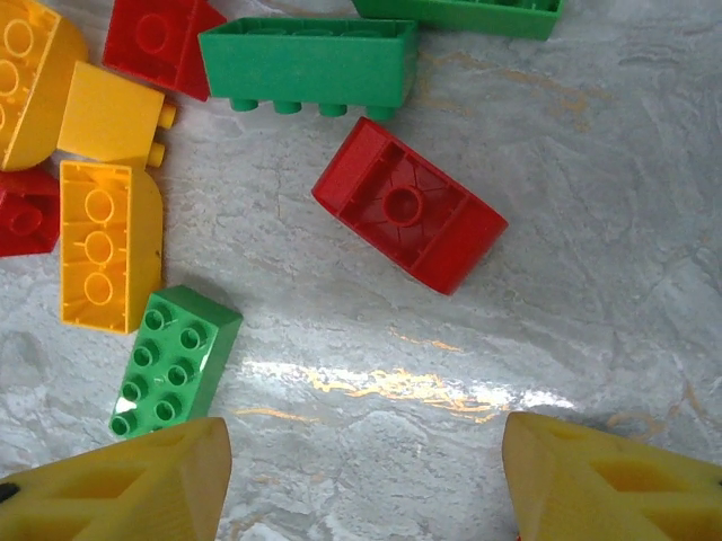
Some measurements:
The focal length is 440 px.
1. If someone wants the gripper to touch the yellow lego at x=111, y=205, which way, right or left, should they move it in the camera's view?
left
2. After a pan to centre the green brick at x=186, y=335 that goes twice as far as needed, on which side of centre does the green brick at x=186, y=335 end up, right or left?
right
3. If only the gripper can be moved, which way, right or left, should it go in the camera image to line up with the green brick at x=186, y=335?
left
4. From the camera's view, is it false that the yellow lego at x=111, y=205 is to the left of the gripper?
no
